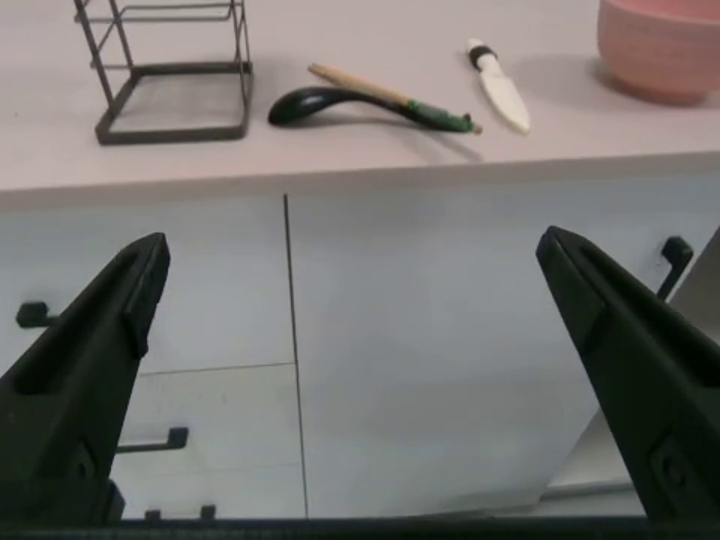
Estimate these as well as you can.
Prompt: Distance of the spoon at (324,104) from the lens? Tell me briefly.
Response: 39.3 cm or so.

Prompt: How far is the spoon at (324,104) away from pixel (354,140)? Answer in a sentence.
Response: I'd say 4.3 cm.

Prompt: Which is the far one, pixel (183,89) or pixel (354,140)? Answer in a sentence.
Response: Pixel (183,89) is further.

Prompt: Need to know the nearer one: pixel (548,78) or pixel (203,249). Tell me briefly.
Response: Going with pixel (203,249).

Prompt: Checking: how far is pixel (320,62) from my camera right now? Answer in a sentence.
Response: Its depth is about 52.1 cm.

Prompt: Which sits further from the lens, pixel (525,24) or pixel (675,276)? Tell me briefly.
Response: Probably pixel (525,24).

